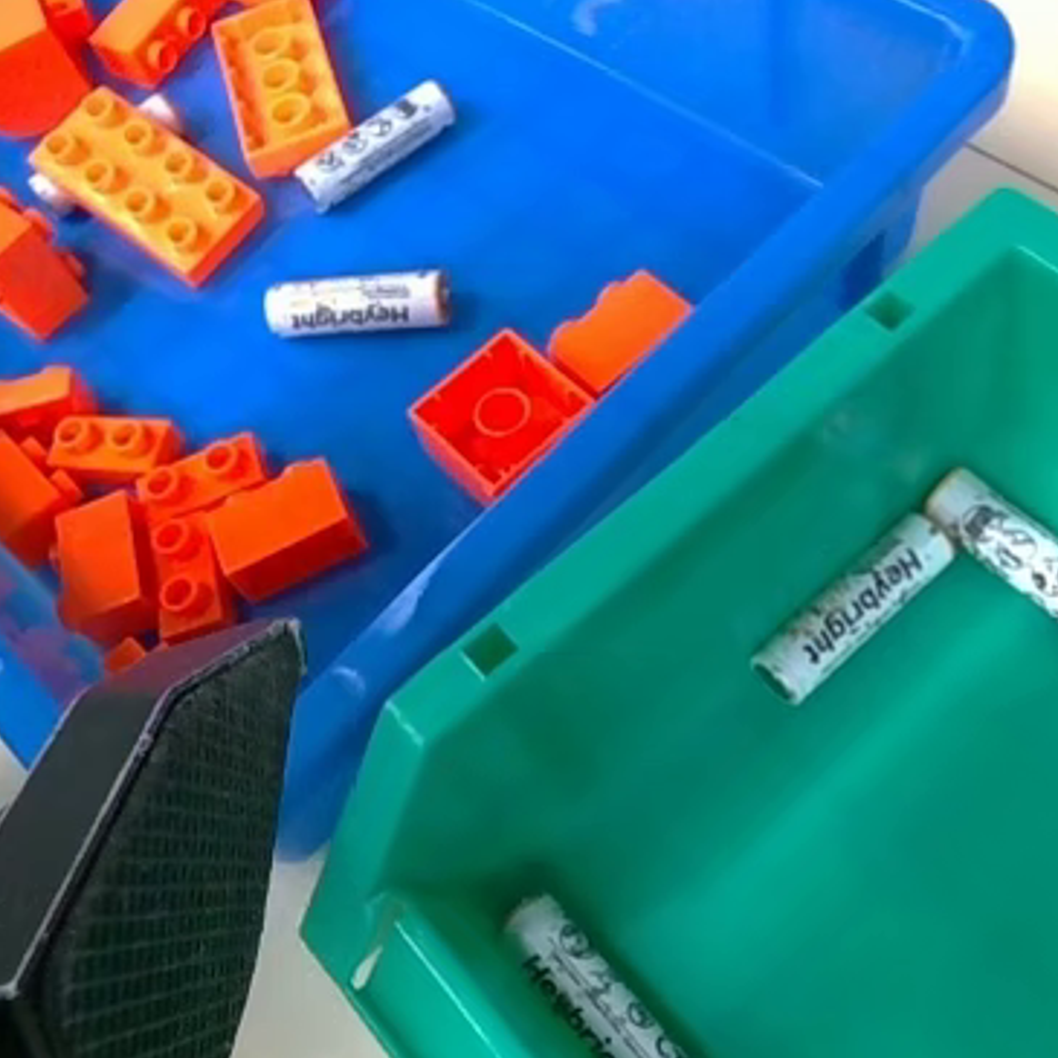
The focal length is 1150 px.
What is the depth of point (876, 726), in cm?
23.4
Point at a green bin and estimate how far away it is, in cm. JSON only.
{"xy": [876, 894], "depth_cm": 22.0}
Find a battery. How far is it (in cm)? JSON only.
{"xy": [418, 117], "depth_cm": 31.2}
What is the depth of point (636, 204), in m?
0.30
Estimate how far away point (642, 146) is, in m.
0.30
